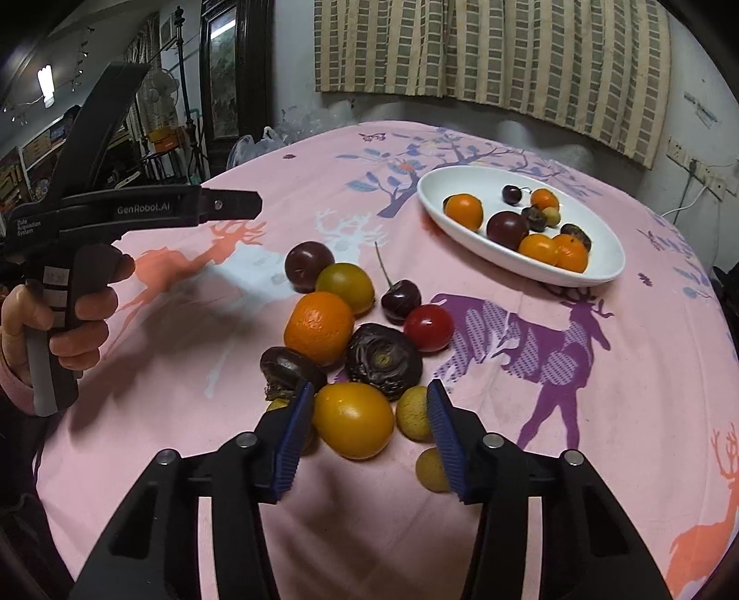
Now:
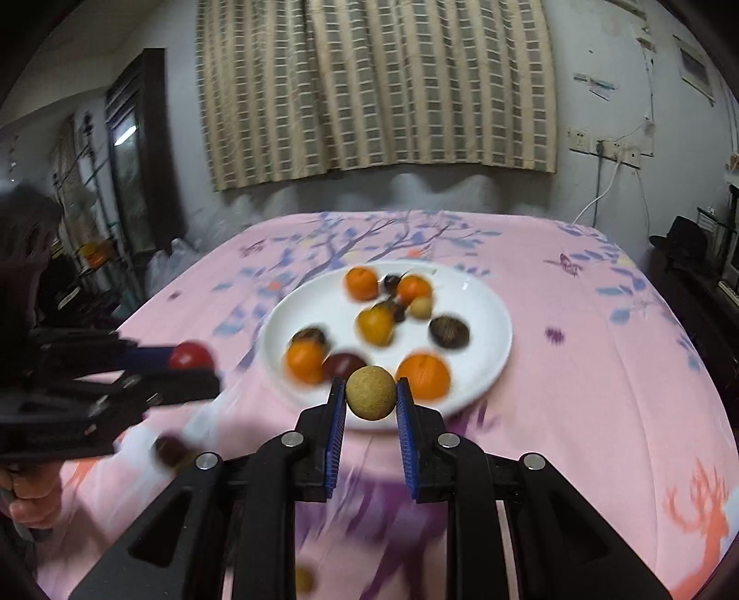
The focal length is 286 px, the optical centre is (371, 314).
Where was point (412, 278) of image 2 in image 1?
[547, 191]
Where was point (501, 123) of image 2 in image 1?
[615, 108]
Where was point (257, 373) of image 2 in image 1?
[405, 219]
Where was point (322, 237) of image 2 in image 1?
[446, 145]
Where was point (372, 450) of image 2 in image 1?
[525, 300]
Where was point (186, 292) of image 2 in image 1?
[302, 157]
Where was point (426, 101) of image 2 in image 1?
[550, 64]
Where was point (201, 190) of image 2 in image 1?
[299, 89]
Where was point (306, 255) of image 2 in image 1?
[434, 152]
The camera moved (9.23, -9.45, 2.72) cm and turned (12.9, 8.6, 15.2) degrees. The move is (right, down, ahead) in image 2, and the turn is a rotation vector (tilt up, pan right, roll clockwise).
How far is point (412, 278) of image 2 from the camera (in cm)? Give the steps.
Match in image 1: (547, 191)
Lens distortion: too large to triangulate
Depth by eye: about 33.3 cm
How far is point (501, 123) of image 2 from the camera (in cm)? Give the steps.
Match in image 1: (615, 108)
Lens distortion: too large to triangulate
Depth by eye: about 64.0 cm
